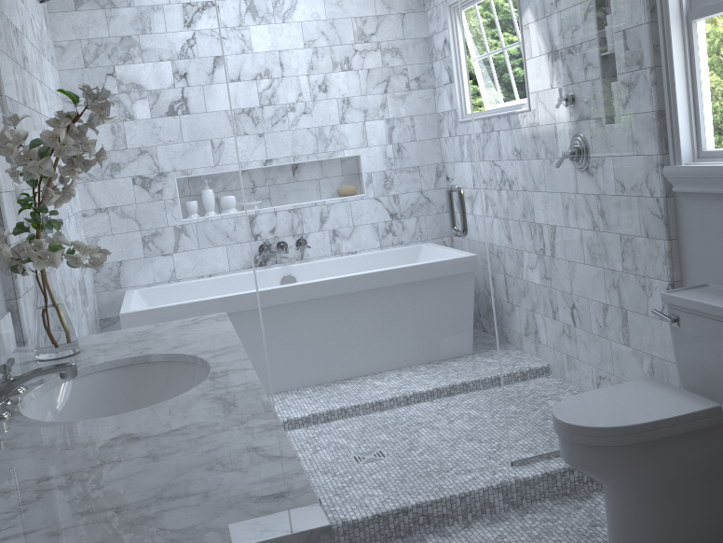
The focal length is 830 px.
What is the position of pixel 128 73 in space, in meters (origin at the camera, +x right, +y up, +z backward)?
(-1.99, 1.69, -7.08)

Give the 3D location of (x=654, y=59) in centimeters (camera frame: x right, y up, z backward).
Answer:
(108, 78, -298)

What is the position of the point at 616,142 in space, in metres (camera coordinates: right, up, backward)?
(1.82, 0.92, -5.81)

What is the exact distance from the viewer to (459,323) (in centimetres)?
612

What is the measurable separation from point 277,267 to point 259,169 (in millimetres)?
900

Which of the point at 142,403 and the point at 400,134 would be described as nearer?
the point at 142,403

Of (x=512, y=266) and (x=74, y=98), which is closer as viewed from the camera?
(x=74, y=98)

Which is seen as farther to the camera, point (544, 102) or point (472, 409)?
point (544, 102)

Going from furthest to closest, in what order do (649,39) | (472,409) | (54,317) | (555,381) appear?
1. (555,381)
2. (472,409)
3. (649,39)
4. (54,317)

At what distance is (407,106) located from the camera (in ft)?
23.6

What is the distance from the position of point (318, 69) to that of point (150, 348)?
5.29 metres

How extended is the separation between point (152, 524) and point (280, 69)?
20.9 ft

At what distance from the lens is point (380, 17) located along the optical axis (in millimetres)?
7432

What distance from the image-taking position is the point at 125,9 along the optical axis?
23.8 ft

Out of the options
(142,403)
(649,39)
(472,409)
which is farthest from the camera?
(472,409)

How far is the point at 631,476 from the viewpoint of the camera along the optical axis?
2406 millimetres

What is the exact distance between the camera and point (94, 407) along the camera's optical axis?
209 cm

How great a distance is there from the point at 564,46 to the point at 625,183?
127 cm

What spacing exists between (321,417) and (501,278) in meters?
1.90

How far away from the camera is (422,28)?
7.49m

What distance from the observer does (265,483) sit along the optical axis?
121 cm

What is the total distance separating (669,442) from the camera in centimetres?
239

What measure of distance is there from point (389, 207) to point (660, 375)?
256 centimetres
